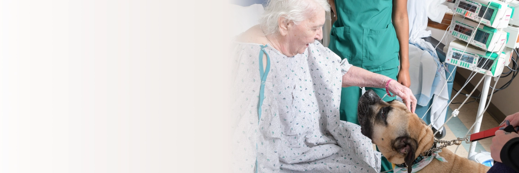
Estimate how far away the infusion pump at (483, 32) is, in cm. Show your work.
Opposite edges: (450, 24), (505, 43)
True size ≈ 31.9 cm
Size in the image = sqrt((505 - 450)^2 + (43 - 24)^2) = 58 px
Focal length ≈ 320 px
Depth = focal length * true size / size in the image = 320 * 31.9 / 58 = 176.0 cm
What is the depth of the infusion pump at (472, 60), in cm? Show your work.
Opposite edges: (447, 48), (504, 66)
True size ≈ 33.9 cm
Size in the image = sqrt((504 - 447)^2 + (66 - 48)^2) = 60 px
Depth = focal length * true size / size in the image = 320 * 33.9 / 60 = 180.8 cm
